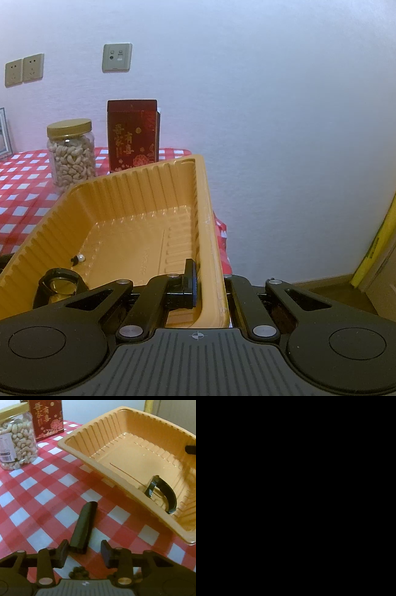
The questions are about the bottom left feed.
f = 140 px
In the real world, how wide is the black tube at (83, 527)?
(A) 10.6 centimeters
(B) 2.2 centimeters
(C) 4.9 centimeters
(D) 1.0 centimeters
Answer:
(B) 2.2 centimeters
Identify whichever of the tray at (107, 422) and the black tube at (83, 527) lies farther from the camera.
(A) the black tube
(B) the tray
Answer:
(B) the tray
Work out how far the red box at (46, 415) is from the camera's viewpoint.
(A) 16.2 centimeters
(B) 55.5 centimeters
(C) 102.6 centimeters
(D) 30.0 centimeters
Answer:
(D) 30.0 centimeters
